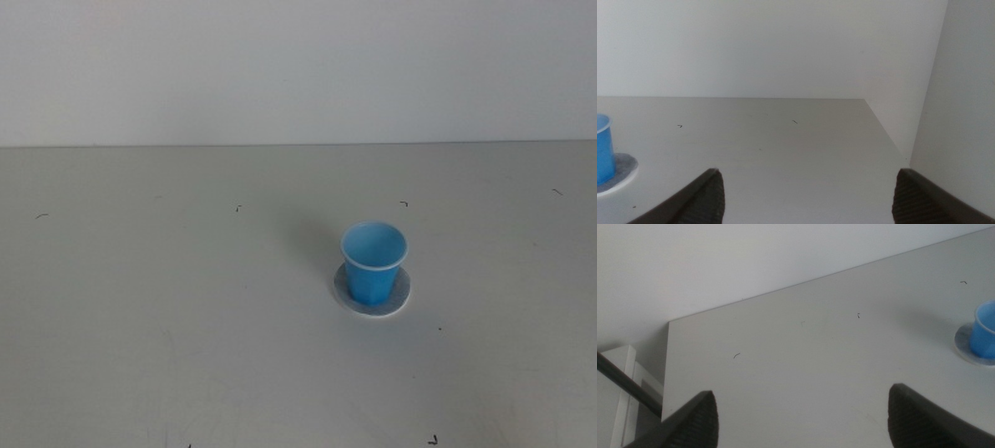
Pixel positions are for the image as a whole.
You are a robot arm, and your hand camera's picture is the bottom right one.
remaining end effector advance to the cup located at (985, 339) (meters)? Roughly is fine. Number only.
0.29
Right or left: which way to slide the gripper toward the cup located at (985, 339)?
right
